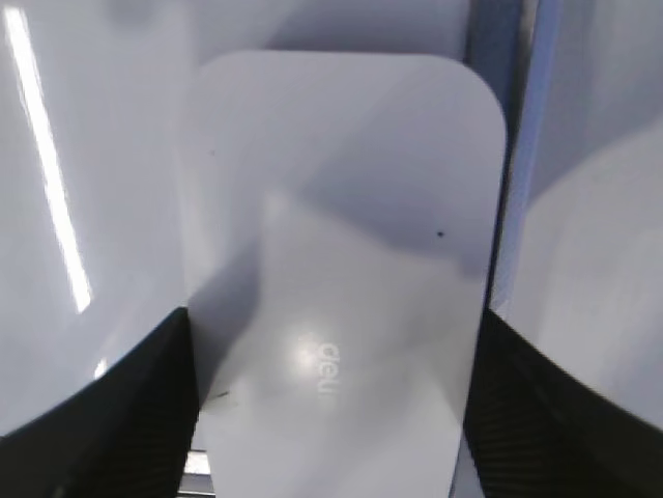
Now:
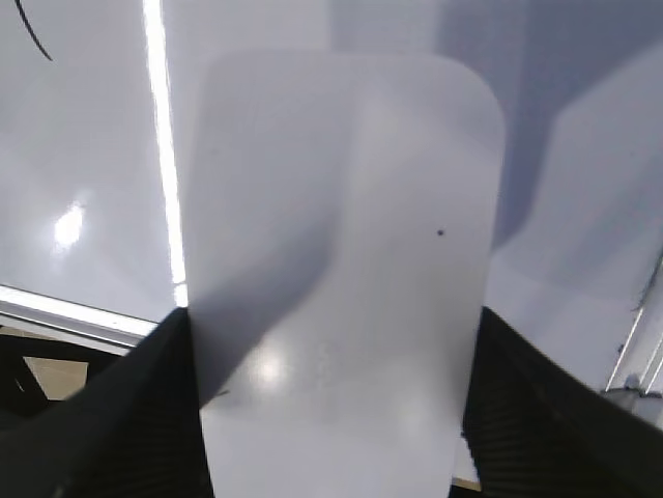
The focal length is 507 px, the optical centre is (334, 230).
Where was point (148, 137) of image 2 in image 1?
out of view
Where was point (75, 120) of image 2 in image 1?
out of view
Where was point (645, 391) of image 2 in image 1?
hidden
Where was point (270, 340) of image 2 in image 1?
moved
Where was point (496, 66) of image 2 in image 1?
[182, 15]
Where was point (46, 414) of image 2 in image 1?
on the gripper
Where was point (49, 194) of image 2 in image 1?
out of view
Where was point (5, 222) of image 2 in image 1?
out of view
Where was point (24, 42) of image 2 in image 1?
out of view
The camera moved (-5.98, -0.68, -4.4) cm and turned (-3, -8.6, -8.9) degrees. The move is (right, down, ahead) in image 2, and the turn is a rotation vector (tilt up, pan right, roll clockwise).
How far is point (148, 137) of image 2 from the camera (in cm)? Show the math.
In image 1: out of view, so can't triangulate
Estimated depth ≈ 21.0 cm
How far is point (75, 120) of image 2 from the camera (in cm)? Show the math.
In image 1: out of view, so can't triangulate
Estimated depth ≈ 21.7 cm
